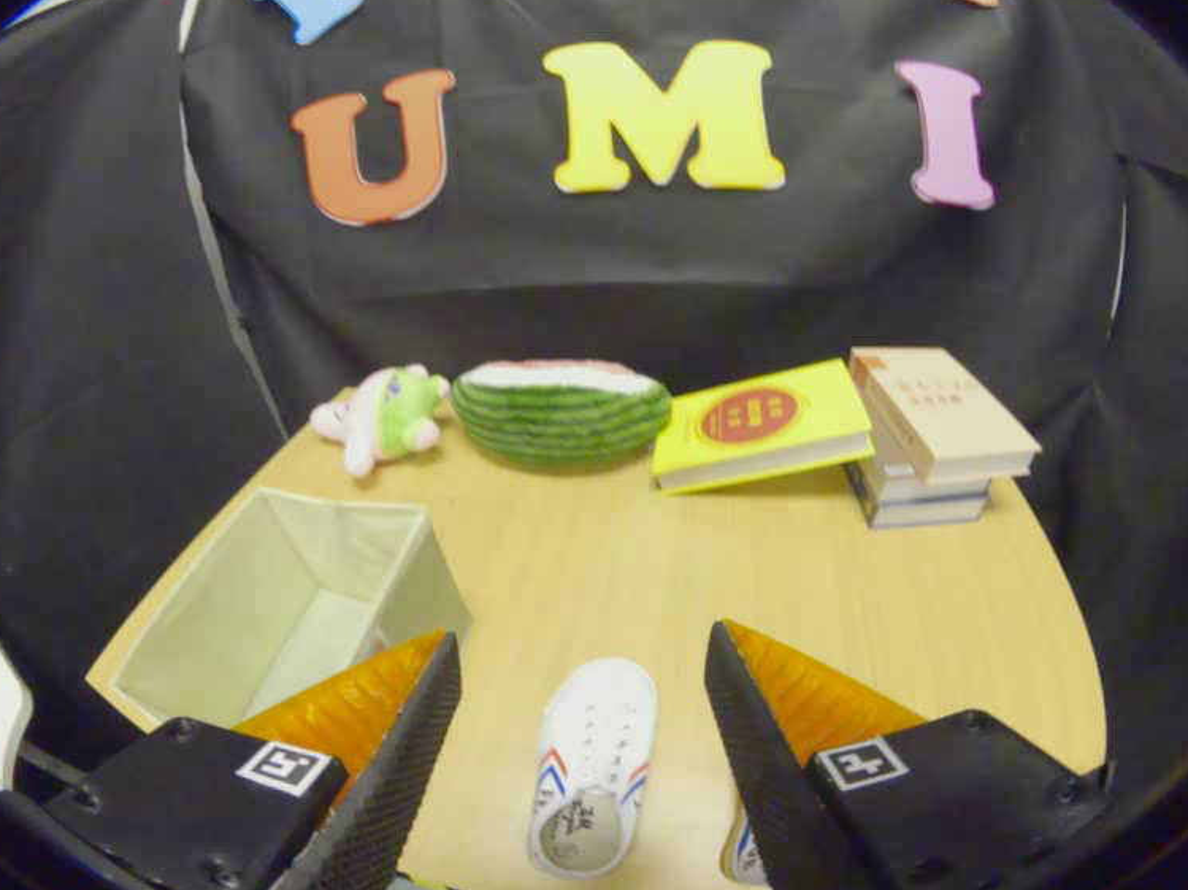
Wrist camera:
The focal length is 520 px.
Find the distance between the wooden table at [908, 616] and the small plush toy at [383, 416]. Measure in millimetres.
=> 722 millimetres
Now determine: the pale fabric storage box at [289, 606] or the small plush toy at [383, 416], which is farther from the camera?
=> the small plush toy
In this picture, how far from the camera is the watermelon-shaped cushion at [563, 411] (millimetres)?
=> 636 millimetres
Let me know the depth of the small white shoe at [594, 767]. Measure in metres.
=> 0.304 metres
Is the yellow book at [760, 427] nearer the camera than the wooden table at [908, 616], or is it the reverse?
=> the wooden table
